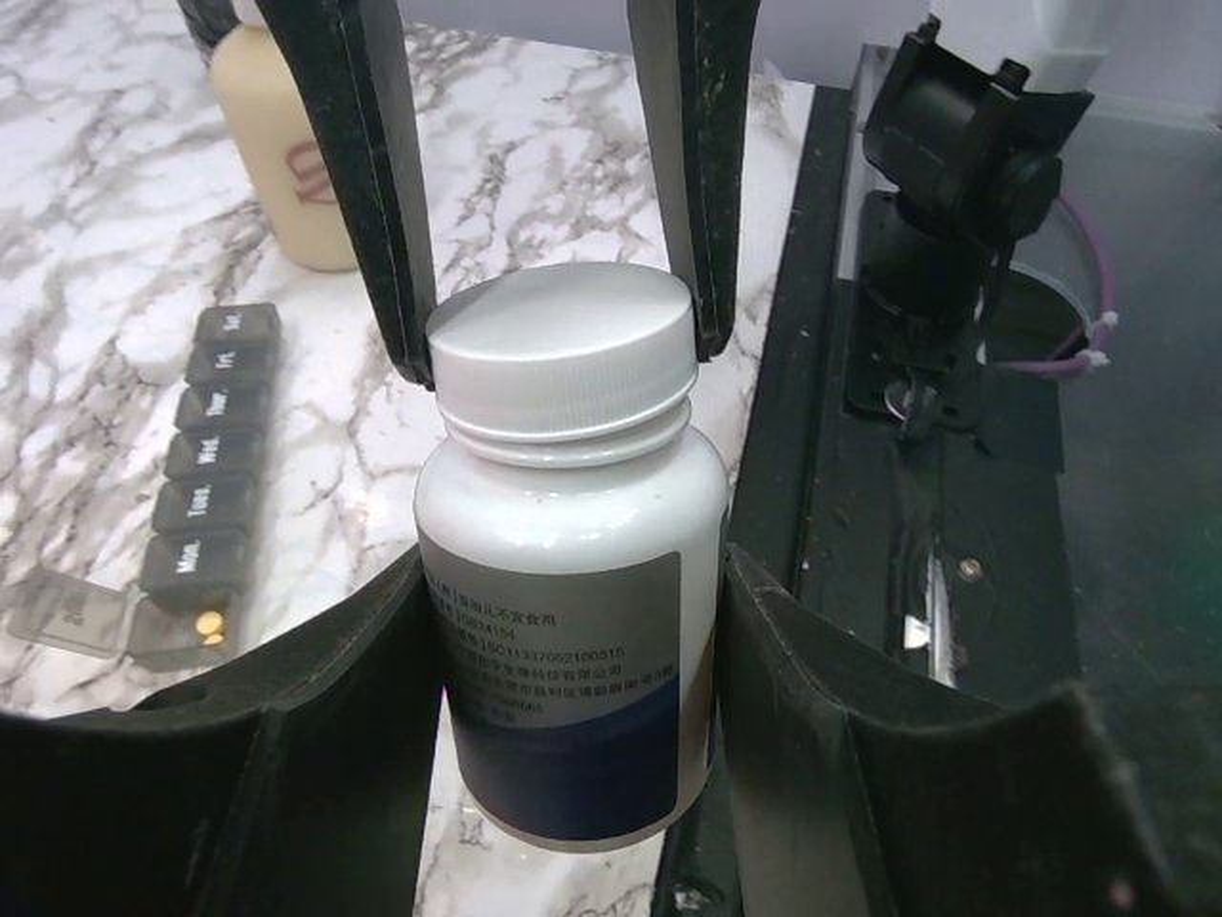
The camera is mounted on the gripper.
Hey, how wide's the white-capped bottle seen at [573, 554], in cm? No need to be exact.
4
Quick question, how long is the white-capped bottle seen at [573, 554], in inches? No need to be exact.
4
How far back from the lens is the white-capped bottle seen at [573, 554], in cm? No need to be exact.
10
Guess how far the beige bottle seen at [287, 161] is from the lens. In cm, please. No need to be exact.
39
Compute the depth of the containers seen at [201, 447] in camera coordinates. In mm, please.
345
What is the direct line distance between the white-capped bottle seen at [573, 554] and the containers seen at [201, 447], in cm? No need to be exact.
31
